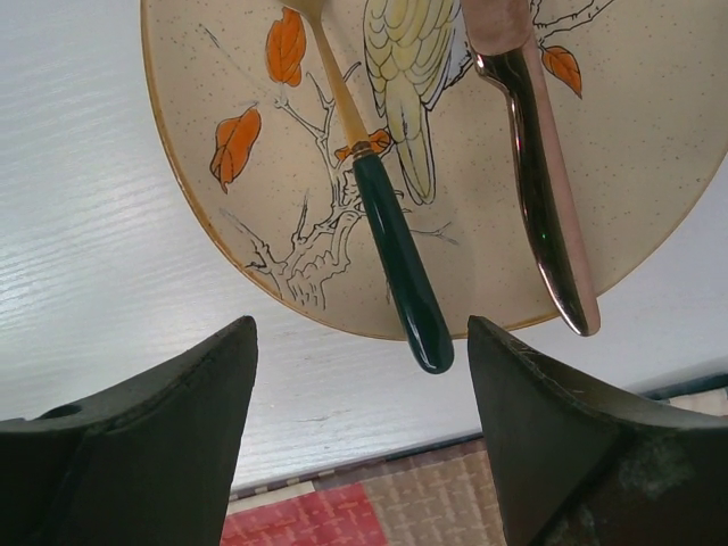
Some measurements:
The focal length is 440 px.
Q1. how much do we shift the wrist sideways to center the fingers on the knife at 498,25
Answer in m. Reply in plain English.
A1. The left-right offset of the knife at 498,25 with respect to the end effector is 0.043 metres right.

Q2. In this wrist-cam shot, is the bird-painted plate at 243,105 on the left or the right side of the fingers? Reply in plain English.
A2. For alignment with the bird-painted plate at 243,105, the direction of travel is left.

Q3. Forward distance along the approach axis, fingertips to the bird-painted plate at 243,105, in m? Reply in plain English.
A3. Looking down the gripper's axis, the fingertips are behind the bird-painted plate at 243,105 by 0.069 metres.

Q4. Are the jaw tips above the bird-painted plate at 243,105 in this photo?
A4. No.

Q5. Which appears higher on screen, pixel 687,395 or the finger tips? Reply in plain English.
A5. In the photo, the finger tips appear higher than pixel 687,395.

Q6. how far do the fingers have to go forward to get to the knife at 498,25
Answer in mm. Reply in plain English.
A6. The gripper's remaining advance to be level with the knife at 498,25 is 65 millimetres.

